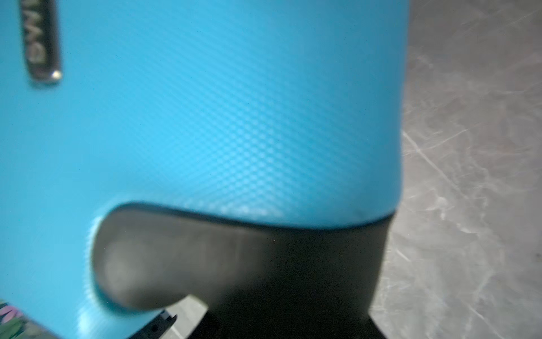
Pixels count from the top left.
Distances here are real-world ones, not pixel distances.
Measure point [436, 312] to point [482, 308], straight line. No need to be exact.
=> 2 in
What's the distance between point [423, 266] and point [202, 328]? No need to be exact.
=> 11 in
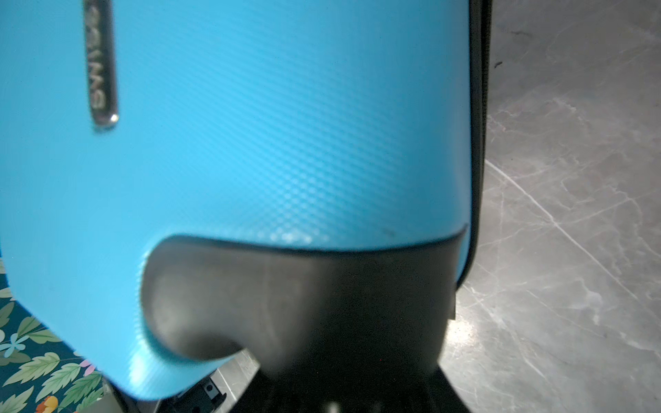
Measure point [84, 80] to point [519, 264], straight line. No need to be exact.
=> 11 in
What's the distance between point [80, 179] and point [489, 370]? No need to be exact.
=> 13 in
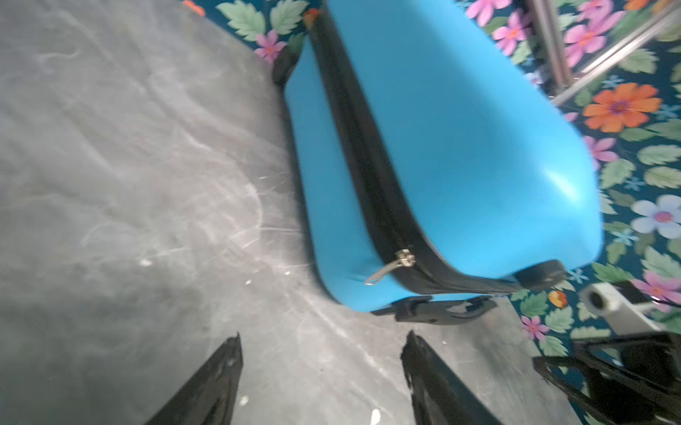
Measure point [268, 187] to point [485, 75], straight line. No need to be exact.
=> 8 in
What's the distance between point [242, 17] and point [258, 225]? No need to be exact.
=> 15 in
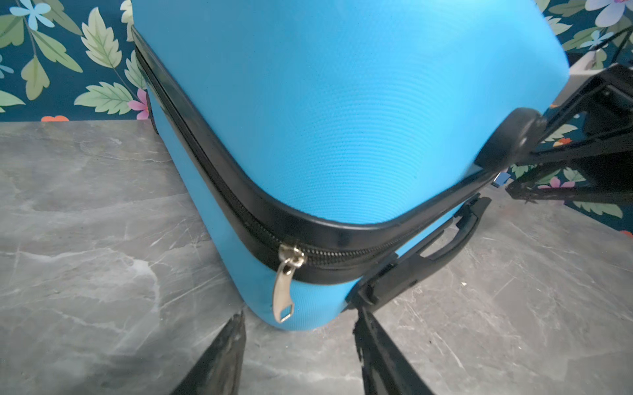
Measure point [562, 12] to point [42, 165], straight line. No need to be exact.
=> 37 in
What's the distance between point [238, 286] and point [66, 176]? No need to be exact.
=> 10 in
